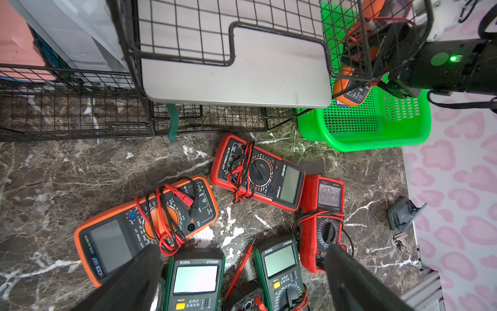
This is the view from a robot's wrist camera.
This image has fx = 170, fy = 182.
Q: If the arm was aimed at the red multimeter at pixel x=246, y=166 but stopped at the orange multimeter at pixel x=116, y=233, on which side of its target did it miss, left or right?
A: left
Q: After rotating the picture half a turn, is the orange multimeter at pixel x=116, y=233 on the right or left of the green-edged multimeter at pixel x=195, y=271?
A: right
